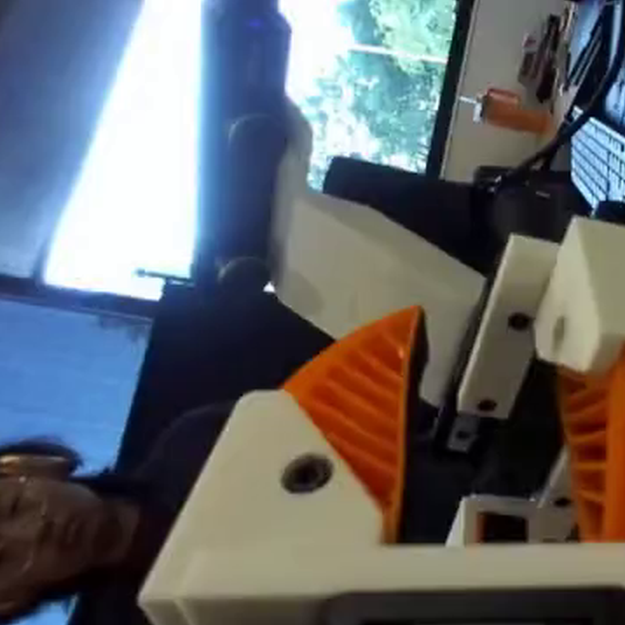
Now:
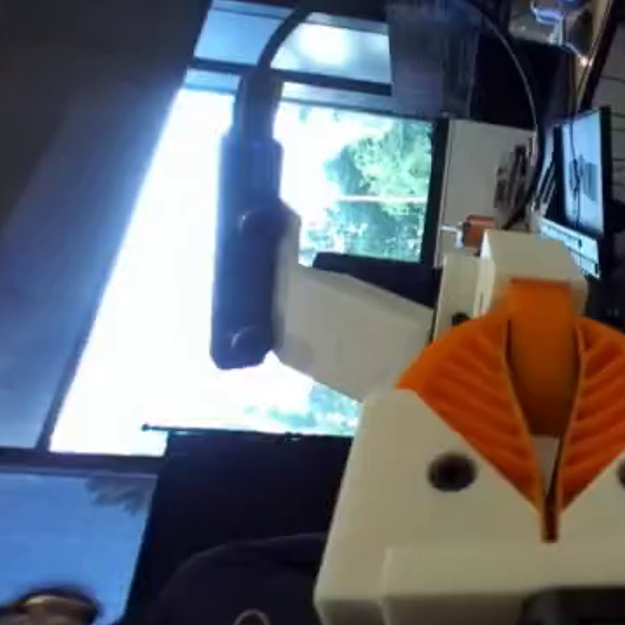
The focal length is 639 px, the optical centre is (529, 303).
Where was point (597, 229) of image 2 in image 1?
out of view
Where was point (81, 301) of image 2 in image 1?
[73, 130]
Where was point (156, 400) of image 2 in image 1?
[148, 248]
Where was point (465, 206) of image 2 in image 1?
[486, 77]
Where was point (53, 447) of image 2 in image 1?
[47, 280]
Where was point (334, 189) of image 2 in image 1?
[346, 35]
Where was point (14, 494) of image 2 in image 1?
[9, 323]
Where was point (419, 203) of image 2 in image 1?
[435, 63]
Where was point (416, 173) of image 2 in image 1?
[434, 29]
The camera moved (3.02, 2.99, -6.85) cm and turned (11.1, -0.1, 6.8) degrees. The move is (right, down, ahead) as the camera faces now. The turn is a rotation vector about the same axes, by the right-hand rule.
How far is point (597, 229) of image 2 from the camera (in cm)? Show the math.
Match in image 1: out of view, so can't triangulate
Estimated depth ≈ 77.6 cm
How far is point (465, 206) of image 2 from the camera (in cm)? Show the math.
Match in image 1: (486, 77)
Lens distortion: small
Corrected for the turn = (486, 77) rotated by (-11.1, 0.1, -6.8) degrees = (471, 215)
Shift in y = 215 − 206 = 9 px, too small to triangulate
Estimated depth ≈ 239.2 cm
